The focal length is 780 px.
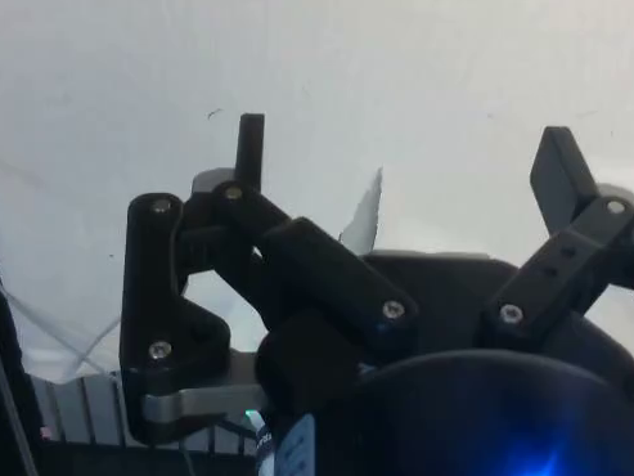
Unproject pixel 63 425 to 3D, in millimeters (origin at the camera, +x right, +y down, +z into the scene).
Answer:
(-333, 246, 1019)

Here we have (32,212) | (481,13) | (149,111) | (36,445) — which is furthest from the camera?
(36,445)

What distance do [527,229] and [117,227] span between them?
0.388m

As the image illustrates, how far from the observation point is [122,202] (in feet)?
2.389

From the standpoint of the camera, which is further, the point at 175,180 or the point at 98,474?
the point at 98,474

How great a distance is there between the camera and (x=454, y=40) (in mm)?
596

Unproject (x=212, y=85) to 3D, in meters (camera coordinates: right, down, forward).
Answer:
(-0.084, -0.123, 0.631)

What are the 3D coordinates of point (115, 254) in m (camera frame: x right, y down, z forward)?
(-0.203, 0.016, 0.780)

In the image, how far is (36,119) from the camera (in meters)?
0.660

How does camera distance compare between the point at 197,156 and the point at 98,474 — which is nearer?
the point at 197,156

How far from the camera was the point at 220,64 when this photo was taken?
617mm

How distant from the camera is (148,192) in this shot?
0.718 metres

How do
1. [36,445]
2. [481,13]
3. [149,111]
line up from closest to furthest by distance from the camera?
[481,13]
[149,111]
[36,445]

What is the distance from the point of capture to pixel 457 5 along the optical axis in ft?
1.891

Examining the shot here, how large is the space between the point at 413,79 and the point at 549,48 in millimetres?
102

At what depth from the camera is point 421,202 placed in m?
0.716

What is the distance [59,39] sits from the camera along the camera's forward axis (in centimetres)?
60.4

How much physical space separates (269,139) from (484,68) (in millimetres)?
184

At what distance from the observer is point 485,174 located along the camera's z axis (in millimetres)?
690

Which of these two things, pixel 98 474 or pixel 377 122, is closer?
pixel 377 122

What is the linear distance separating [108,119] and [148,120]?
3.4cm

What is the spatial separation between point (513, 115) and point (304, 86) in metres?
0.171
